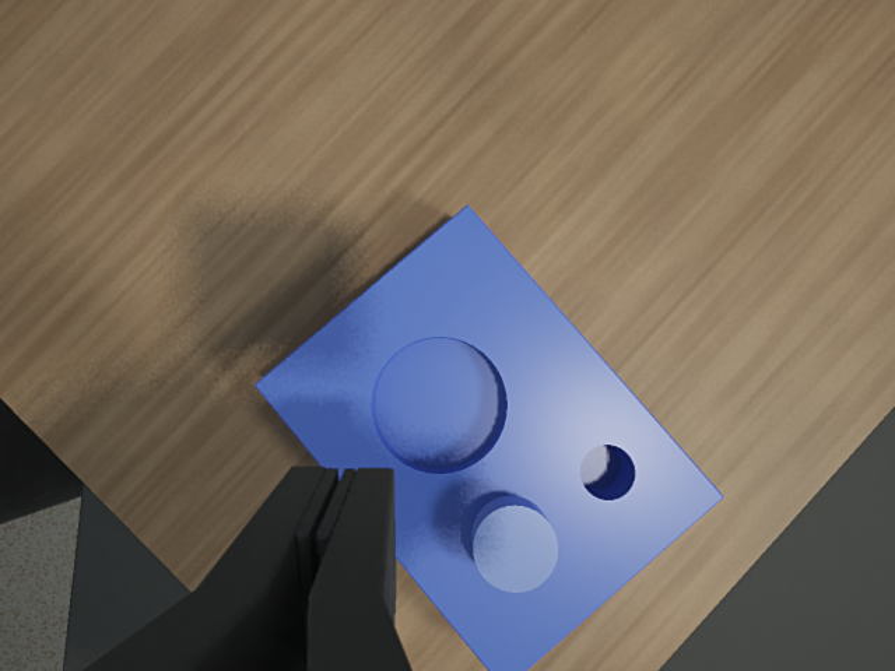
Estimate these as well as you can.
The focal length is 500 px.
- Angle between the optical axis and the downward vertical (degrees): 4 degrees
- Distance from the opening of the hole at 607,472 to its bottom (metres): 0.01 m
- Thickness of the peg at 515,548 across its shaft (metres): 0.02 m
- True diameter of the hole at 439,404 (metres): 0.03 m
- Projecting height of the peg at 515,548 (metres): 0.01 m
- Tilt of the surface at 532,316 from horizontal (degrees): 0 degrees
